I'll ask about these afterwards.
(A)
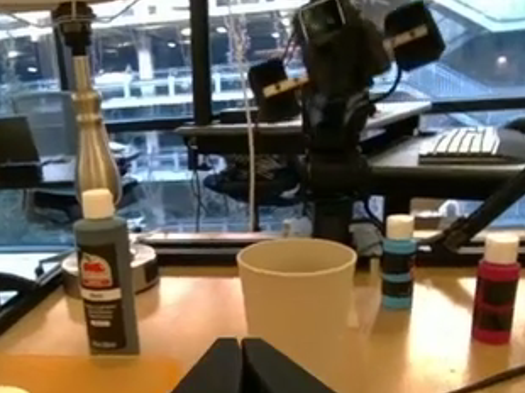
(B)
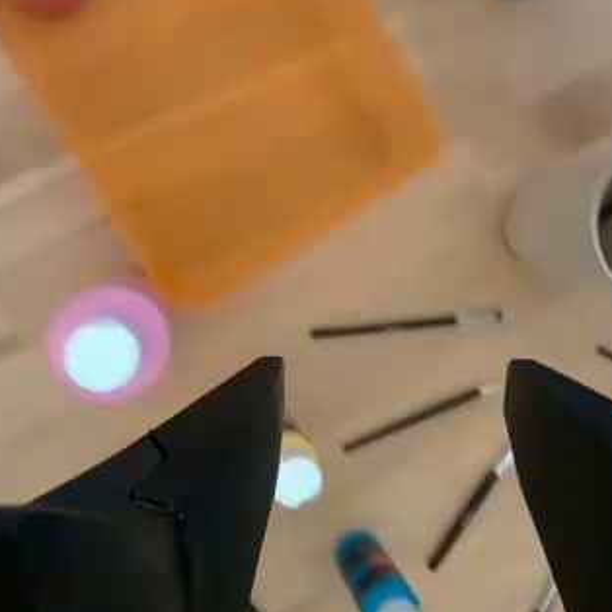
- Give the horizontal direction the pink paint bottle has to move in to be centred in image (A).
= left
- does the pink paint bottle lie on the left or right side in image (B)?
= left
